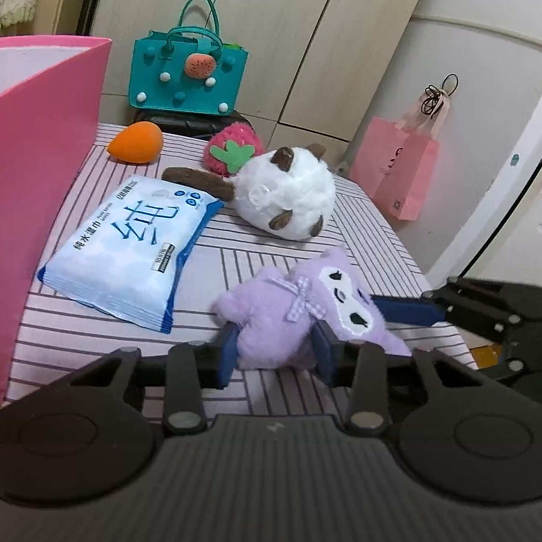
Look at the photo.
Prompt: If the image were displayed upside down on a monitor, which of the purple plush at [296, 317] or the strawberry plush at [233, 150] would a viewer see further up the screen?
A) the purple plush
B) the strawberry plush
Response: A

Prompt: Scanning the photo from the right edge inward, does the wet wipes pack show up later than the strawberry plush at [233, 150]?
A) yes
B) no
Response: A

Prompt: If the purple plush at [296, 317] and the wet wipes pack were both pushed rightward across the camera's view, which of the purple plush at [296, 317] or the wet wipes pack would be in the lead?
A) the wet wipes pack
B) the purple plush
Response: B

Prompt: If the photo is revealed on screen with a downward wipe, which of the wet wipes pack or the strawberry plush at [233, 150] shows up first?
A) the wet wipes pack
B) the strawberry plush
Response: B

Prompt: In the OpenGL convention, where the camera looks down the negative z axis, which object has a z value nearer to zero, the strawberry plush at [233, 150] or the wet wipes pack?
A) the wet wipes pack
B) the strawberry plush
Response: A

